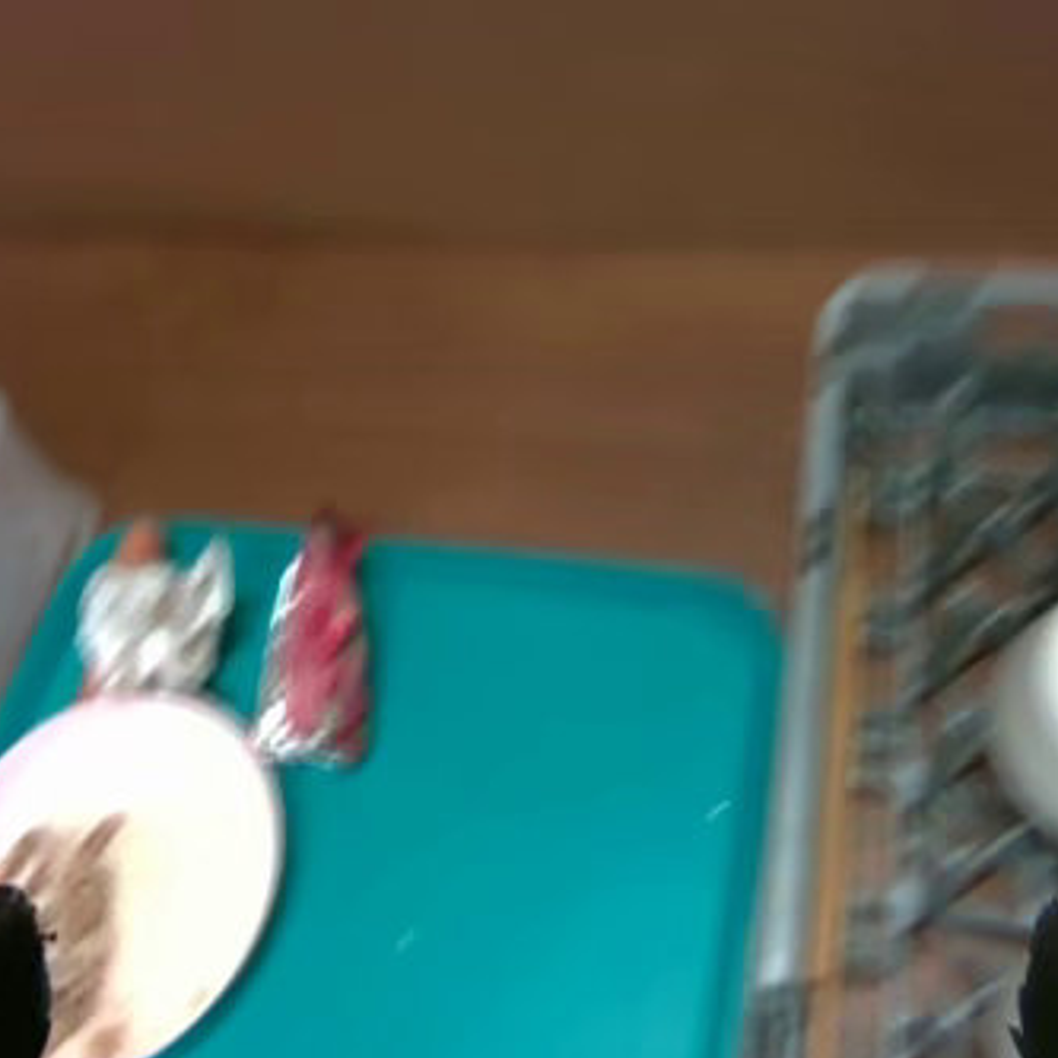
Prompt: What would the red wrapper measure tip to tip?
Response: About 4.9 inches

Prompt: Where along the depth axis is the red wrapper, counting from the camera?
Response: About 19.6 inches

